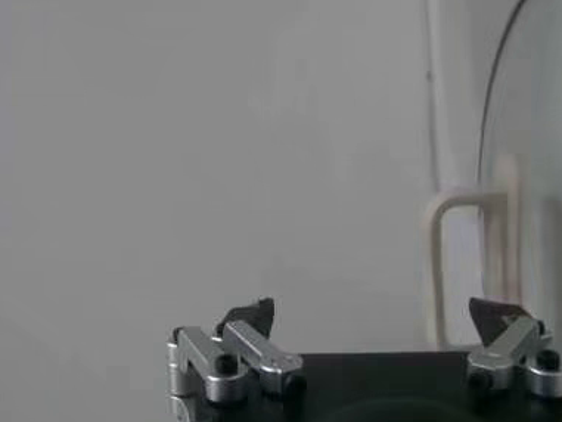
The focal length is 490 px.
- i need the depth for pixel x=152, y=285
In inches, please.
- Close to 25.2 inches.
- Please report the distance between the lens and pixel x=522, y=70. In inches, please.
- It's roughly 10.2 inches from the lens.
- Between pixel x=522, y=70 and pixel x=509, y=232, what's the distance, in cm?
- roughly 10.6 centimeters
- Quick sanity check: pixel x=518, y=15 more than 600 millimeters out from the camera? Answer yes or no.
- no
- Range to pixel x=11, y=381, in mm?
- That's 683 millimeters.
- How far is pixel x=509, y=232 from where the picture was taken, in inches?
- Roughly 8.4 inches.
